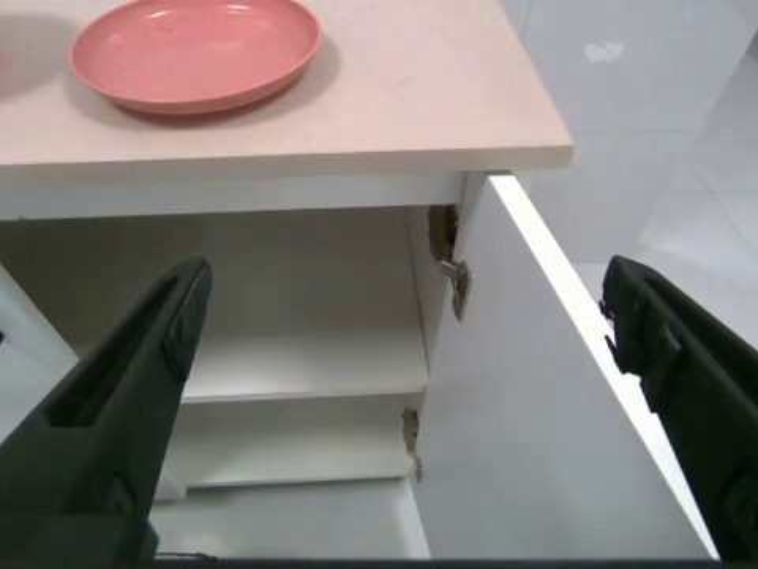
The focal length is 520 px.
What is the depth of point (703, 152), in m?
1.488
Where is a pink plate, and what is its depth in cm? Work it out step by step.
Position in the image: (177, 56)
Endpoints: (71, 57), (310, 57)
Apparent span = 310 - 71 = 239 px
Actual span ≈ 15.3 cm
Distance from the camera = focal length · actual span / apparent span = 520 · 15.3 / 239 = 33.3 cm
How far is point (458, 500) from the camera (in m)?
0.514
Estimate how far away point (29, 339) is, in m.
0.437
